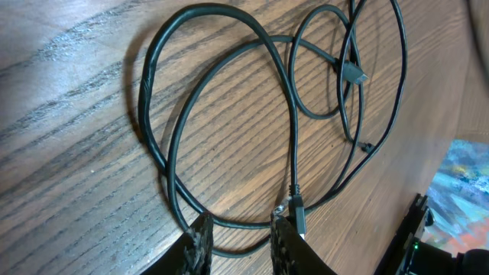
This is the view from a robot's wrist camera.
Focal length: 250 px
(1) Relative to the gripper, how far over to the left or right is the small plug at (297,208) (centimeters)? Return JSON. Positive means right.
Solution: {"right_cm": 4.0}
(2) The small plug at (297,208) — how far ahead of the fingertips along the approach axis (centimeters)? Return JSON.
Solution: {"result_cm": 7.3}
